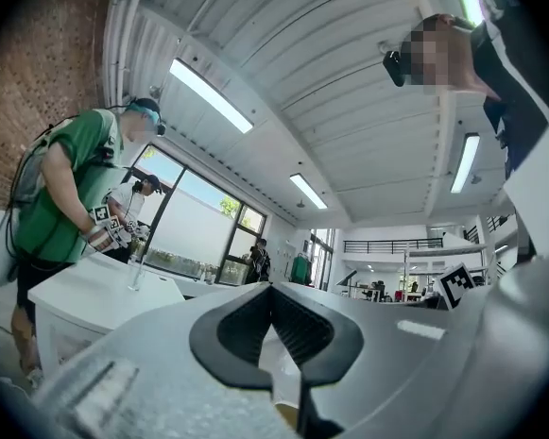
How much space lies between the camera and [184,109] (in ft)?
5.316

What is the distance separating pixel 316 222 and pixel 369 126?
10.328 ft

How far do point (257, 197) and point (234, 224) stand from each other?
869 millimetres

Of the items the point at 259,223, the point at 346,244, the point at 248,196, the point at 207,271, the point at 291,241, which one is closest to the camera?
the point at 207,271

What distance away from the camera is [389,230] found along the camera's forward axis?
4.279 meters

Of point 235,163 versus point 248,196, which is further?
point 248,196

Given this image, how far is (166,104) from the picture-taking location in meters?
1.506

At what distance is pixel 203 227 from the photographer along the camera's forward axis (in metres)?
2.861

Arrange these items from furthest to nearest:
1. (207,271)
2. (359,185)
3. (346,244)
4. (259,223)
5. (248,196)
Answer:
(346,244) > (259,223) > (248,196) > (207,271) > (359,185)

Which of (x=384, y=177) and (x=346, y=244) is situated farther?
(x=346, y=244)

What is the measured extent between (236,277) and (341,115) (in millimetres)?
3761

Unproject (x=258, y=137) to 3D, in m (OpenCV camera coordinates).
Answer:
(-0.240, -1.266, 1.979)

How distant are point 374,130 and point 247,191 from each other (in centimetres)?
273.9

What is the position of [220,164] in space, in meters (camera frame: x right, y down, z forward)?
(-1.149, -1.171, 2.789)

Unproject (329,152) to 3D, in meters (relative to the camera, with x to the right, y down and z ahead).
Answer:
(0.834, -1.002, 1.947)

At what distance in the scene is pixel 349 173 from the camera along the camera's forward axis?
87.85 inches

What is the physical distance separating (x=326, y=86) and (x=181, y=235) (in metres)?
3.269

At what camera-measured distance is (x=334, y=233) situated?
5.123 metres

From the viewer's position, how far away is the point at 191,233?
2655 millimetres

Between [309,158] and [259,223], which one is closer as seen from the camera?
[309,158]

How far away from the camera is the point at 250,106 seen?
1499 mm

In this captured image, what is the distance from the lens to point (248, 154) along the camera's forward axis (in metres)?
2.392

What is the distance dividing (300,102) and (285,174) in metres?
1.426
